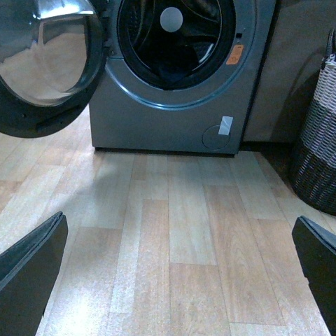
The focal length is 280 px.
Of the two, the surface at <150, 316> and the wooden floor at <166, 231>, which one is farther back?
the wooden floor at <166, 231>
Estimate the distance between the camera and the surface at <93, 220>.
33.2 inches
Could you estimate how far the surface at <327, 272> is from the camera?
3.4 inches
Depth reading at the surface at <244, 258>?
30.6 inches
Which one is more in the foreground, the surface at <222, 39> or the surface at <35, 300>?
the surface at <35, 300>
Say the depth of the surface at <270, 212>.
37.6 inches
In three-dimensional space, how far apart are the wooden floor at <166, 231> and the surface at <244, 258>?
9.0 inches
